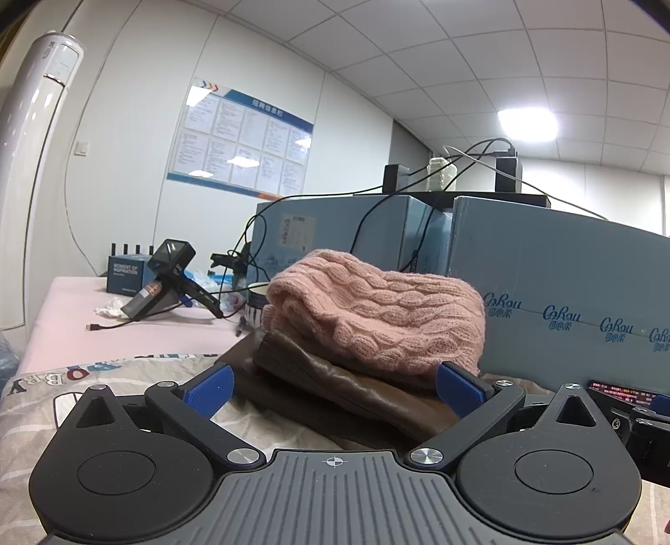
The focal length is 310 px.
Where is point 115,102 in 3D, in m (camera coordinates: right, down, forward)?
(-1.428, -1.203, 1.362)

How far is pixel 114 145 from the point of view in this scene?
1.459 metres

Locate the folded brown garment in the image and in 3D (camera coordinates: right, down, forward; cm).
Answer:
(335, 382), at (0.0, 7.6, 24.5)

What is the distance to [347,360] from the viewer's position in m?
0.279

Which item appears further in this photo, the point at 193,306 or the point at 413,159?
the point at 413,159

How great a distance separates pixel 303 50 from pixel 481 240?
2708 mm

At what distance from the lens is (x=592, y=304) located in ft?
1.006

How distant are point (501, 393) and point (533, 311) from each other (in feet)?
1.105

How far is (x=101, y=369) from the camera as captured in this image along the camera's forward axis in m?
0.238

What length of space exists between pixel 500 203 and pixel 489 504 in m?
0.420

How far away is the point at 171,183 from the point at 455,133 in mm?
3163

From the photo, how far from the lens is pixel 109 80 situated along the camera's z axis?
1267 millimetres

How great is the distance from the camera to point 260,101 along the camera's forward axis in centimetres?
211.3

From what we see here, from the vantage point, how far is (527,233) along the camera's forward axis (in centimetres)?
35.8

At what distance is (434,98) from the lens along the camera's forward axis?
259.4 centimetres

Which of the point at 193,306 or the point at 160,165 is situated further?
the point at 160,165

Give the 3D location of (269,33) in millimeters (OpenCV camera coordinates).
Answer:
(-550, -2106, 1889)

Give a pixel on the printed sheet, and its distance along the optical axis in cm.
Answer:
[105,377], 22.9 cm

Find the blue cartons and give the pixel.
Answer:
(565,285)

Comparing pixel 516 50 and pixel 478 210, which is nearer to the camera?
pixel 478 210

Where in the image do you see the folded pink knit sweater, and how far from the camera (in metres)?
(377, 310), 0.326 metres
